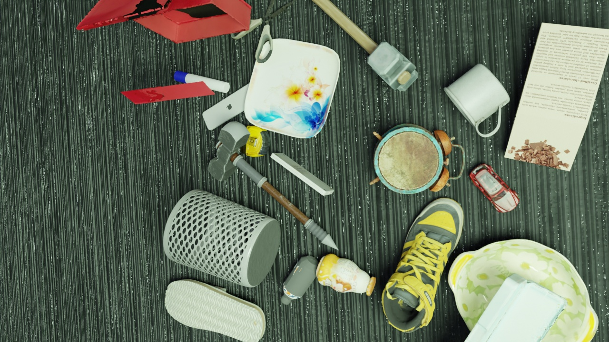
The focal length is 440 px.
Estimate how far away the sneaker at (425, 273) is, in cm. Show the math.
Opposite edges: (445, 198), (399, 330)
Physical size across the view: about 23.8 cm
Size in pixels = sqrt((445 - 399)^2 + (330 - 198)^2) = 140 px
Depth = focal length * physical size / size in pixels = 440 * 23.8 / 140 = 74.8 cm
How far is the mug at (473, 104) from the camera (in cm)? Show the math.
Opposite edges: (459, 77), (499, 128)
Physical size across the view: about 10.5 cm
Size in pixels = sqrt((499 - 459)^2 + (128 - 77)^2) = 65 px
Depth = focal length * physical size / size in pixels = 440 * 10.5 / 65 = 71.1 cm
